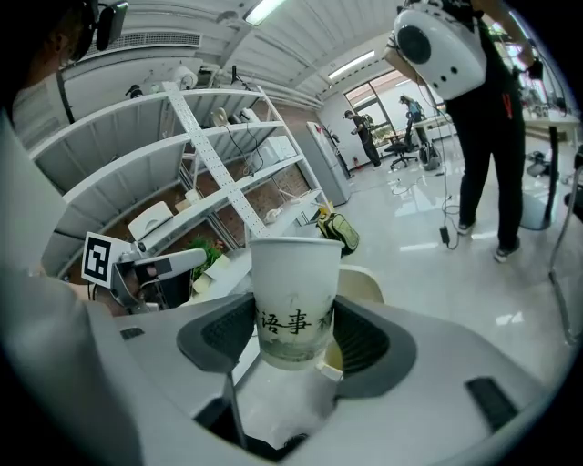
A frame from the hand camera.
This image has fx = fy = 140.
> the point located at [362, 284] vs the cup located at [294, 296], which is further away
point located at [362, 284]
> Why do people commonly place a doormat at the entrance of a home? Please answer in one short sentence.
A doormat allows people to wipe dirt and moisture from their shoes before entering.
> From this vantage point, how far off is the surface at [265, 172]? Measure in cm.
97.1
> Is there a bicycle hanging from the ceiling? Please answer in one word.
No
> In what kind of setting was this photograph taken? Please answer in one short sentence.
It was taken in a bright indoor workspace or laboratory with a glossy, light-coloured floor.
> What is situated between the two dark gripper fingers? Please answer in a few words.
A cup with Chinese characters
